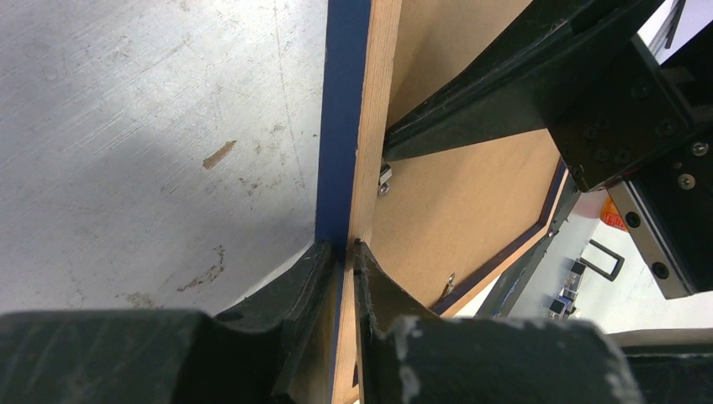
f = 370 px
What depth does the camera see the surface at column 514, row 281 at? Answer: 47.4 centimeters.
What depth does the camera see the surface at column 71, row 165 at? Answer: 8.5 centimeters.
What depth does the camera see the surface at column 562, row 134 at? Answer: 15.7 centimeters.
